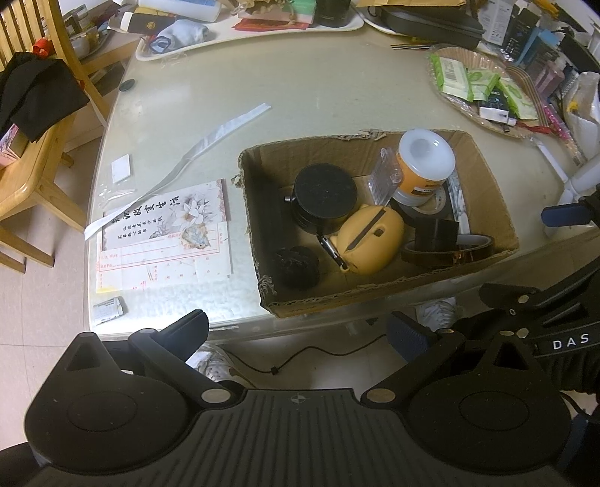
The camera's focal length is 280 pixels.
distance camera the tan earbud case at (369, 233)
Somewhere near 23.0 cm.

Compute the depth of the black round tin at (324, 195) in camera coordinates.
Roughly 23.6 cm.

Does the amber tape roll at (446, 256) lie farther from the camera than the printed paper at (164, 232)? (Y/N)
N

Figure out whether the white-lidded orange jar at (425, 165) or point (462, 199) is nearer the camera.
Going with the white-lidded orange jar at (425, 165).

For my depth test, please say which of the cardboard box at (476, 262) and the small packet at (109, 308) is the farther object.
The small packet.

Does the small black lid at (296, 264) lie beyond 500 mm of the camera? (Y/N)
N

